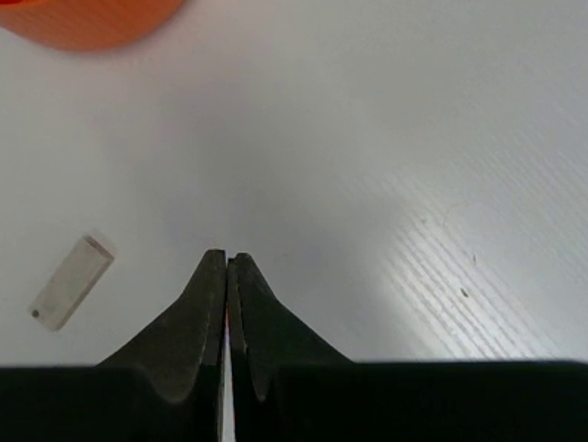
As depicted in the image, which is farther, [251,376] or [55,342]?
[55,342]

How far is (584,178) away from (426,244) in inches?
3.25

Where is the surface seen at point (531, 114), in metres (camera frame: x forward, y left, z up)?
(0.302, -0.119, 0.054)

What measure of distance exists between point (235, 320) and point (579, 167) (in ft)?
0.829

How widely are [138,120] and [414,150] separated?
0.506 ft

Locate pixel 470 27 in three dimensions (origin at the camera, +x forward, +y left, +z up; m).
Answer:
(0.306, -0.092, 0.101)

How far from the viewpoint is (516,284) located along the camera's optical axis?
0.301 m

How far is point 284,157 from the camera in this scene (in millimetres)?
316

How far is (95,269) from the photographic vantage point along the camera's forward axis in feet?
1.050

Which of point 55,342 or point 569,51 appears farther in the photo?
point 55,342

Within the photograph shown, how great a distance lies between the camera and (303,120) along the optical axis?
0.315 m

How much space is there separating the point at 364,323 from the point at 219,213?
0.096 meters

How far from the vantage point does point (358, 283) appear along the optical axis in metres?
0.310

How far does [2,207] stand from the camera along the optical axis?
33.5 centimetres

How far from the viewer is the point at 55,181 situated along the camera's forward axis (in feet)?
1.086

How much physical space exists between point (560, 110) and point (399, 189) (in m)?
0.088

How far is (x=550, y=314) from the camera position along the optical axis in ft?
0.979

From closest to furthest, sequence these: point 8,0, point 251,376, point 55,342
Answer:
point 251,376, point 8,0, point 55,342

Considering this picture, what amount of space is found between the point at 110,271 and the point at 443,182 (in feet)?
0.618

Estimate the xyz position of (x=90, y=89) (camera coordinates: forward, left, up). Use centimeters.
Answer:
(33.0, 12.0, 7.8)

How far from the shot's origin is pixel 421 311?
30.6cm

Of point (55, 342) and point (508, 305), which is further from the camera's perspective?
point (55, 342)

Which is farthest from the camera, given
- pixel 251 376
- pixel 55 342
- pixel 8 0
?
pixel 55 342
